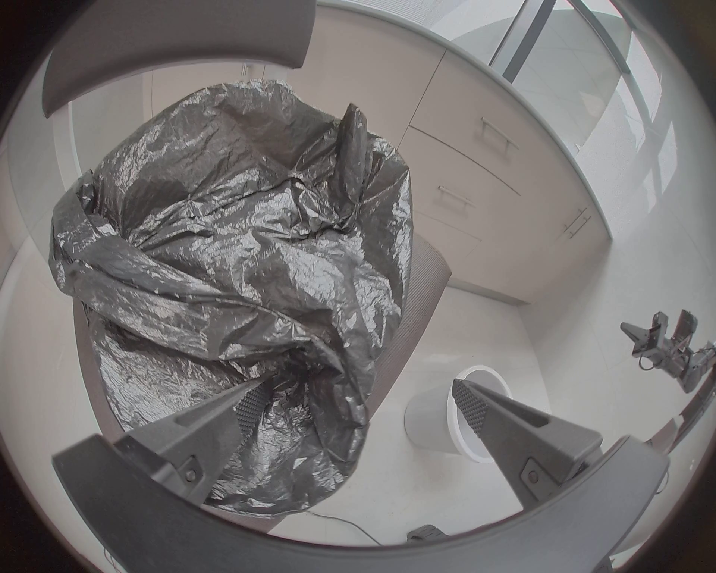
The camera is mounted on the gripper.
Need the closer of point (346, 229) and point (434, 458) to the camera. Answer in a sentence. Point (346, 229) is closest.
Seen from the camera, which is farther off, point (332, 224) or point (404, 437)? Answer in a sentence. It's point (404, 437).
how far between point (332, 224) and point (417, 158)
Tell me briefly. Around 43.4 centimeters, point to point.
